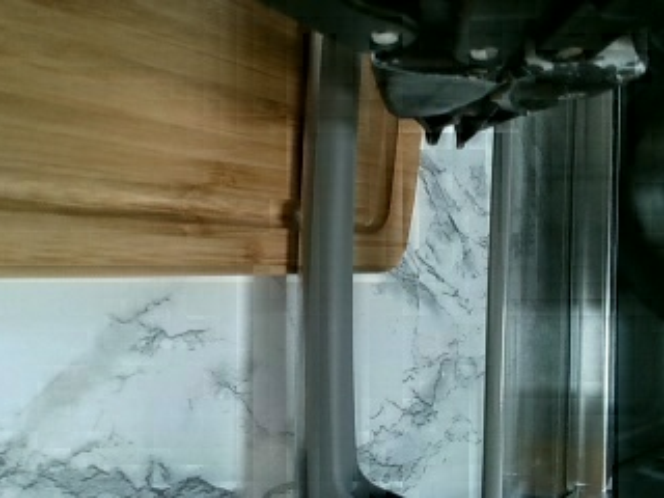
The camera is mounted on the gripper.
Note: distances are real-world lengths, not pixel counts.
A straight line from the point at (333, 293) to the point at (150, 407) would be sixty-two millimetres long.
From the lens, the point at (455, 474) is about three hundred seven millimetres away.
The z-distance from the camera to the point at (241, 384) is two hundred eleven millimetres.
